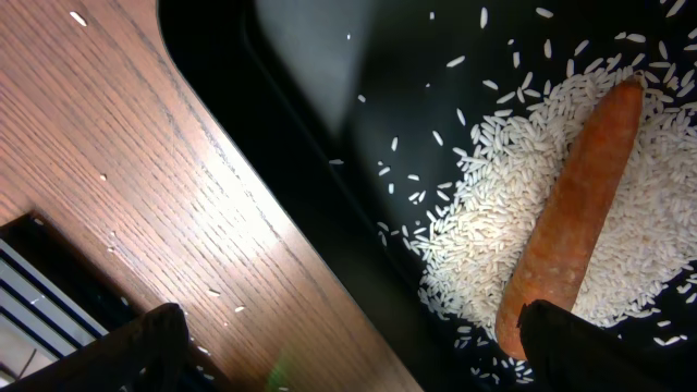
In the frame, the carrot relative to the black tray at (277, 72) is on the right.
The vertical direction in the picture that takes the black tray at (277, 72) to the carrot is down.
